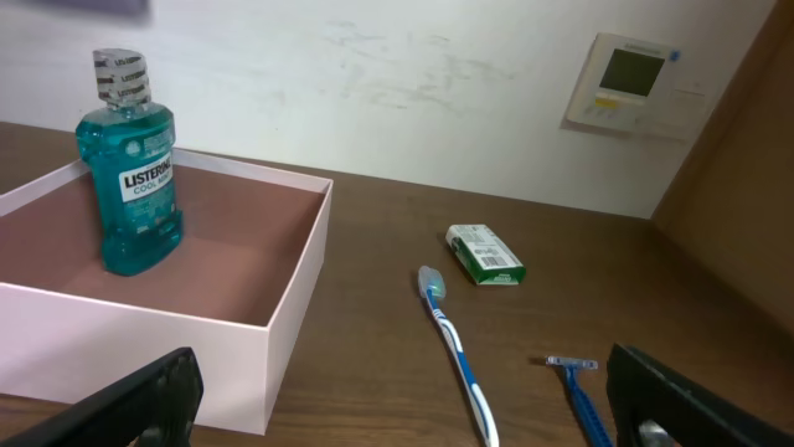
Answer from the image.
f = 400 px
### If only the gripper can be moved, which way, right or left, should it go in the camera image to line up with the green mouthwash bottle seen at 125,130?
left

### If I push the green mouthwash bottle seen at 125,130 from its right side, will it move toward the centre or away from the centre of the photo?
away from the centre

